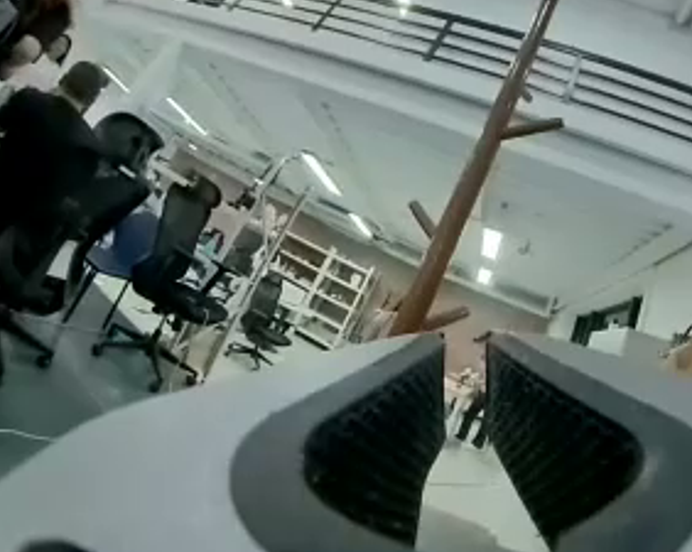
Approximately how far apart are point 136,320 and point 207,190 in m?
1.045

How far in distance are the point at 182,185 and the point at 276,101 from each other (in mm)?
2348

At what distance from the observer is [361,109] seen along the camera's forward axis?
9.553ft

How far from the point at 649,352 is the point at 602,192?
129.2 cm

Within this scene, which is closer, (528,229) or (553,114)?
(553,114)

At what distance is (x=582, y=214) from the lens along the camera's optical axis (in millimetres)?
3193

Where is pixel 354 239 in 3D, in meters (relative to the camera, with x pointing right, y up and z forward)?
(0.138, 0.631, 6.651)

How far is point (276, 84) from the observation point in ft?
11.247

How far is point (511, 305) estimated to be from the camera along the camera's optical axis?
5.668 meters

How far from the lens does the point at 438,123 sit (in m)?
2.532

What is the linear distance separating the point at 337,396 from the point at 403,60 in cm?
311.6

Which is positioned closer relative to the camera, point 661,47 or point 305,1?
point 661,47

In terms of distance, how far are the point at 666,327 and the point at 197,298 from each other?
3549 mm

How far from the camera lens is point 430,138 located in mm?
2792

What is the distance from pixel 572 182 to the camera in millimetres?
2350

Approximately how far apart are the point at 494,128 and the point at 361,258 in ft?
19.981

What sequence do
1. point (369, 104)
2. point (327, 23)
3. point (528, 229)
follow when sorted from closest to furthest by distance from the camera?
point (369, 104) → point (327, 23) → point (528, 229)

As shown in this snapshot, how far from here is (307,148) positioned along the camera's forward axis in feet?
16.166

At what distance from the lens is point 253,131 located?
5140 mm

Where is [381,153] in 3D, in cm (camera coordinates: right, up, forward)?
(37.2, 139.6, 414.5)

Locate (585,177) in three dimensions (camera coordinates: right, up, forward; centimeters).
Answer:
(168.5, 62.7, 220.9)

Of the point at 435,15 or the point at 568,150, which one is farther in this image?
the point at 435,15

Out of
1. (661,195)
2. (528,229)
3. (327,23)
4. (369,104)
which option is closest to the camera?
(661,195)
